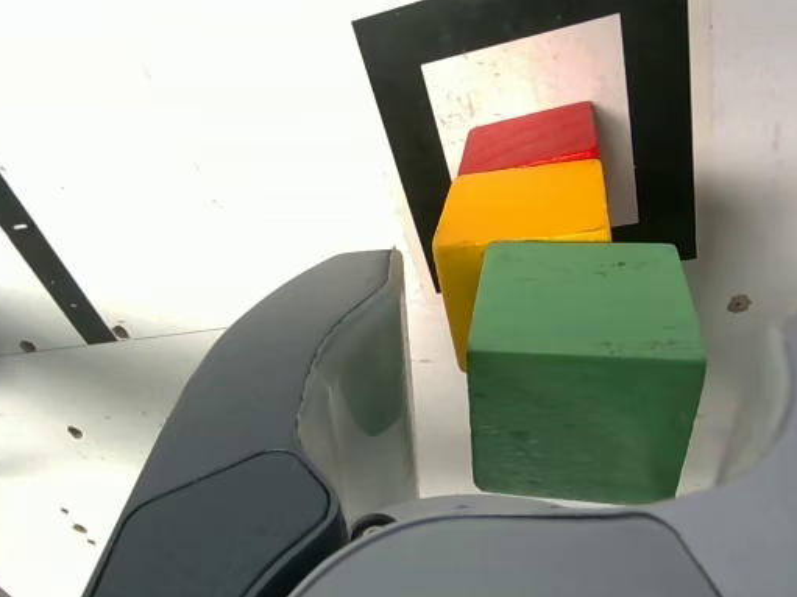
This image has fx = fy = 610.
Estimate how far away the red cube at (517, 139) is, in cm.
18.3
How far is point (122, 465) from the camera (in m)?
0.375
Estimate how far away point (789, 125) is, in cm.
18.4
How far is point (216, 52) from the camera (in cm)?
20.7
